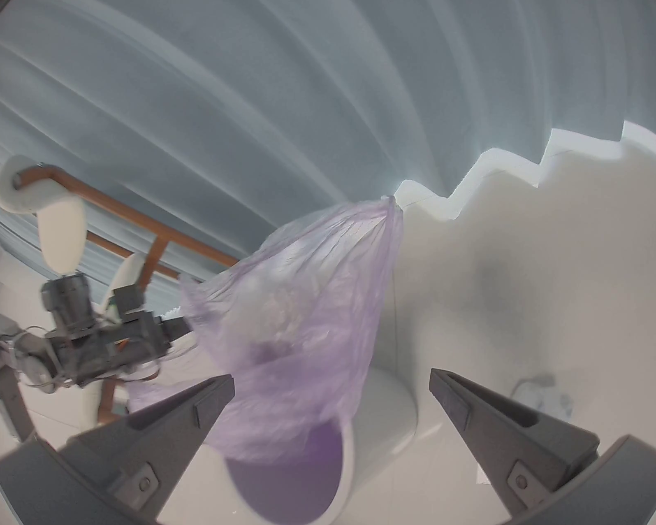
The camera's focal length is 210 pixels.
Q: Camera distance of the point at 337,197? (in inches) Roughly is fine. Don't use digits.
A: Nineteen inches
Q: What's the 3D distance the point at 210,200 to the point at 173,127? (in inches) Roughly is fine. Don't use digits.
A: Nine inches
Q: Need the closer of the point at 227,131 and the point at 210,200 to the camera.
A: The point at 227,131
Q: Which one's nearer, the point at 426,142 or the point at 277,193?
A: The point at 426,142
Q: Now find how far the point at 227,131 is from the point at 337,197. (in inches) Roughly is fine. Don't use digits.
A: Eleven inches
Q: Along the viewing direction, how far away is the point at 466,243? (in inches) Roughly is fine. Don't use digits.
A: Fifteen inches
